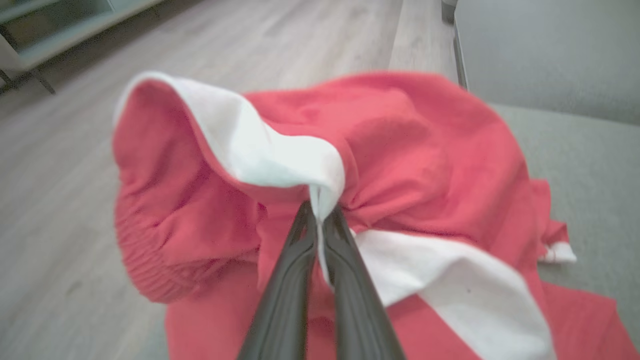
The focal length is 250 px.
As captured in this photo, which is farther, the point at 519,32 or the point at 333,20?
the point at 333,20

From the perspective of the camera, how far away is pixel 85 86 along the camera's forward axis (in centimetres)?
125.4

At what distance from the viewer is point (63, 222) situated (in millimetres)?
710

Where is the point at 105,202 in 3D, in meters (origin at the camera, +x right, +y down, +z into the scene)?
(-0.686, 0.037, 0.753)

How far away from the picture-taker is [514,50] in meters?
0.557

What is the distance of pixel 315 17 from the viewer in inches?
70.01

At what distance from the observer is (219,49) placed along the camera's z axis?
145.8 centimetres

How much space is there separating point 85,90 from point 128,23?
978mm

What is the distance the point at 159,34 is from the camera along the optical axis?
1.694 metres

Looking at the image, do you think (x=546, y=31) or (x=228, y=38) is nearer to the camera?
(x=546, y=31)

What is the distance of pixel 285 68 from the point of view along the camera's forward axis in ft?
4.126

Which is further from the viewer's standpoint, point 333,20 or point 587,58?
point 333,20

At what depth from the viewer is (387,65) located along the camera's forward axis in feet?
4.054

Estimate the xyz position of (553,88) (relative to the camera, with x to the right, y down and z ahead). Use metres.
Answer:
(0.420, -0.184, 0.420)

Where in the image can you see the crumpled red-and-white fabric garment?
(410, 150)

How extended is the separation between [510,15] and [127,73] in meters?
1.763

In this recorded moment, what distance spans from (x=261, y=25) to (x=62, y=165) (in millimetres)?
1476

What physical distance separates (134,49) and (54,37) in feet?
1.326
